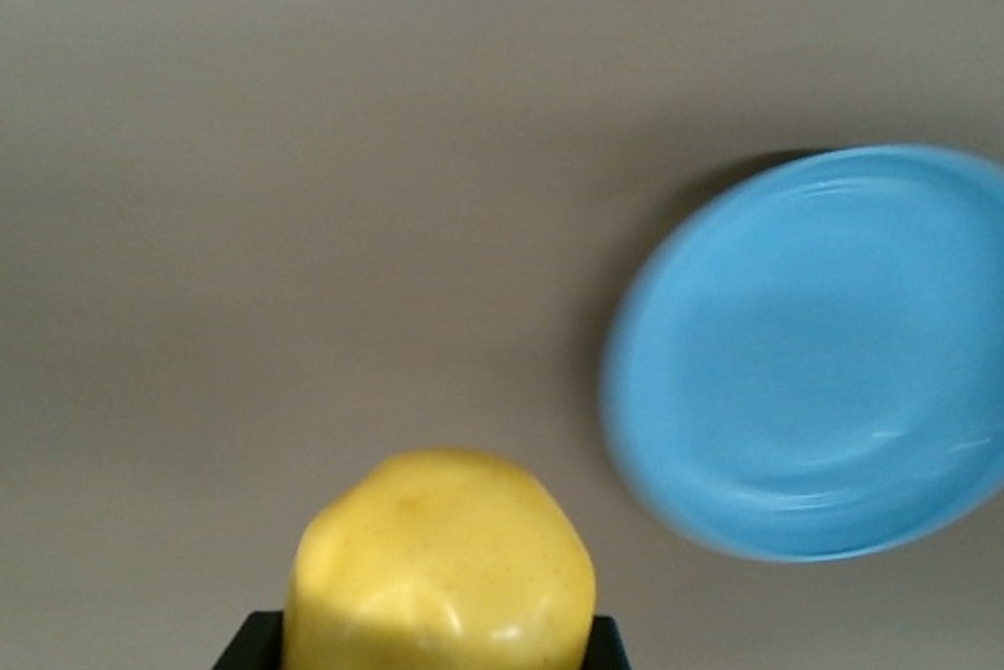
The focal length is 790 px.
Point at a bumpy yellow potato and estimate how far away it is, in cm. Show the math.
Position in the image: (439, 606)
Opposite edges: (284, 643), (579, 665)
Span in the image = sqrt((579 - 284)^2 + (665 - 643)^2) = 296 px
True span ≈ 5.1 cm
Distance = focal length * true span / span in the image = 790 * 5.1 / 296 = 13.6 cm
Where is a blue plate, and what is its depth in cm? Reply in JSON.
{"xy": [844, 352], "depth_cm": 34.9}
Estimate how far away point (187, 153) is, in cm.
31.9
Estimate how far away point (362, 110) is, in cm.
31.3
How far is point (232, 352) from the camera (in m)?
0.355
